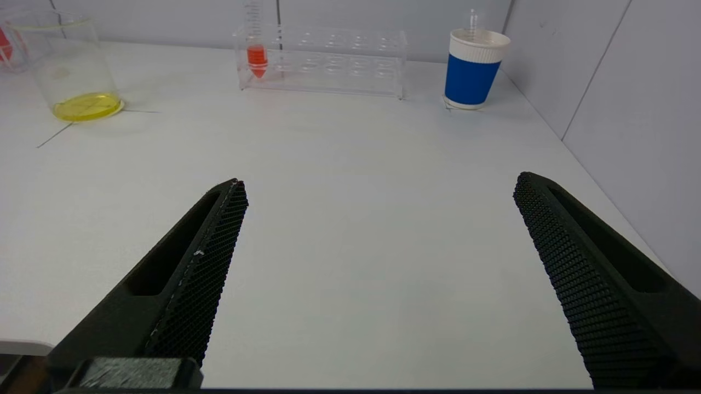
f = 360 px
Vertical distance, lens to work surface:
8.3 in
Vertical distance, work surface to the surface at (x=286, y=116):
0.0 in
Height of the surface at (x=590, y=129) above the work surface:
1.4 in
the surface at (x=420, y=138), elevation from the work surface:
0.0 in
